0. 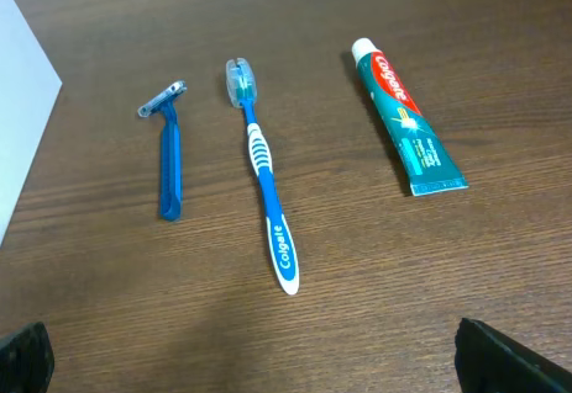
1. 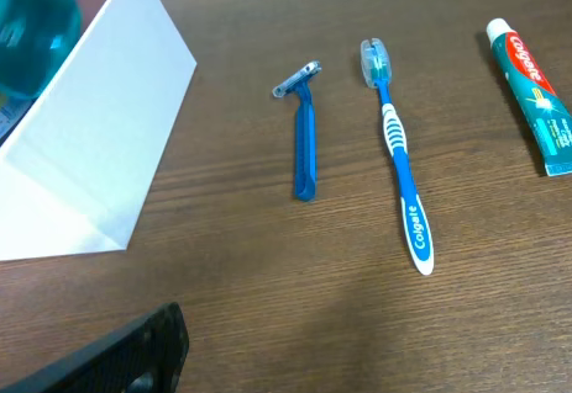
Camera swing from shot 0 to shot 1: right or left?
left
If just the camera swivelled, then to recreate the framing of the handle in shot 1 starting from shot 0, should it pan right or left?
left
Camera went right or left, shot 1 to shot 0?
right
